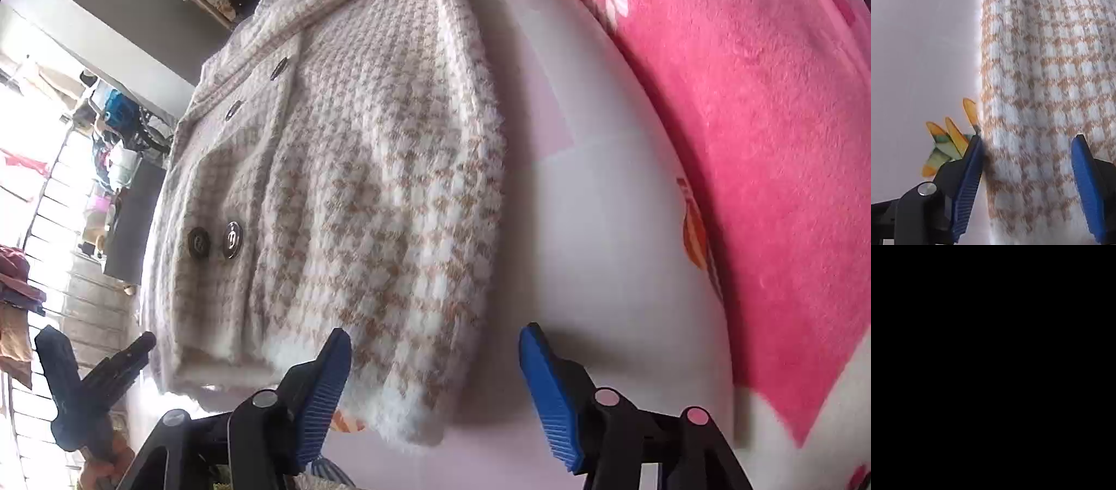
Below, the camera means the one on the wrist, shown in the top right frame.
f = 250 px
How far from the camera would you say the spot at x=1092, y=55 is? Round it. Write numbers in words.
Six inches.

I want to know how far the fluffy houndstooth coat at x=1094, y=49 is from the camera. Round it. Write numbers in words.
Six inches.

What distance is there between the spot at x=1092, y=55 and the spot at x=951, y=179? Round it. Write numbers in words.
Four inches.

